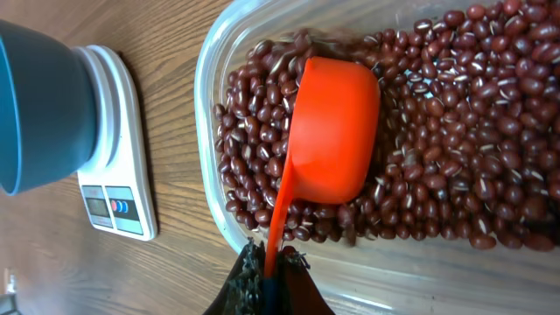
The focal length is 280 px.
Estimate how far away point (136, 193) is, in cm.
29.0
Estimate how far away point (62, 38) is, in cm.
42.3
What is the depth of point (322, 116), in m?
0.101
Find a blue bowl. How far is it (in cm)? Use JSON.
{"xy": [47, 101], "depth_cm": 23.4}
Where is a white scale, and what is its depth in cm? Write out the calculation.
Pixel: (114, 173)
Endpoints: (93, 45), (122, 235)
Size in pixels = √((122 − 93)² + (235 − 45)²) = 192 px
Physical size ≈ 21.2 cm
Distance = focal length × physical size / size in pixels = 280 × 21.2 / 192 = 30.9 cm
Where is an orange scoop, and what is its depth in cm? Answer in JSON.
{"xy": [333, 128], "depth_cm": 10.0}
